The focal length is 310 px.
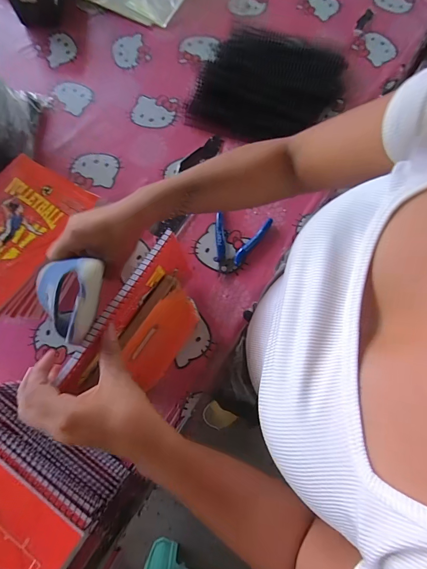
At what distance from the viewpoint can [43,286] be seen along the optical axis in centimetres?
32.7

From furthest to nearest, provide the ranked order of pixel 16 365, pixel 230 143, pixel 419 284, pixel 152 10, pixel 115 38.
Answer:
1. pixel 152 10
2. pixel 115 38
3. pixel 230 143
4. pixel 16 365
5. pixel 419 284

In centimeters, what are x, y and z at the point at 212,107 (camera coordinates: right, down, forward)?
(0.0, -30.3, 53.6)

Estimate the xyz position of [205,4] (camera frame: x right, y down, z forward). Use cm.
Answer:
(-1.5, -56.3, 63.0)

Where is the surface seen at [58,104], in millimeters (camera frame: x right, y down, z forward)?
(-278, -326, 572)

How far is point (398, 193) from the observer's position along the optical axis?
0.659ft

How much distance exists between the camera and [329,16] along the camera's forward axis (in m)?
0.621

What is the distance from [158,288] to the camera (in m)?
0.359

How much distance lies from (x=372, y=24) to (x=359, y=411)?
75.3 cm

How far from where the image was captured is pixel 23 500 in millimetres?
263

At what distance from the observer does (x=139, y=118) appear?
55.7cm

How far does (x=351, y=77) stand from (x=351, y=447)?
0.630 m

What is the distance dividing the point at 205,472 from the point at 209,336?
0.645 ft

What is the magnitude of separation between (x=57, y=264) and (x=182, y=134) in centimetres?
35.0

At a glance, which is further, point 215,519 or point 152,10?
point 152,10

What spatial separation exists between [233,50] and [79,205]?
0.398m

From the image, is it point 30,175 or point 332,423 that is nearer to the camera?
point 332,423

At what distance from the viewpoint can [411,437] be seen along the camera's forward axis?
0.153m

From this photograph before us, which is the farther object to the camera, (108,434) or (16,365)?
(16,365)

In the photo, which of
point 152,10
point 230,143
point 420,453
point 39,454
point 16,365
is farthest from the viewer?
point 152,10

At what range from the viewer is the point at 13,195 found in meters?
0.441

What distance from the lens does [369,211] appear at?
215 millimetres

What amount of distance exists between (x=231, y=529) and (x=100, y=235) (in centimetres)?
30.8
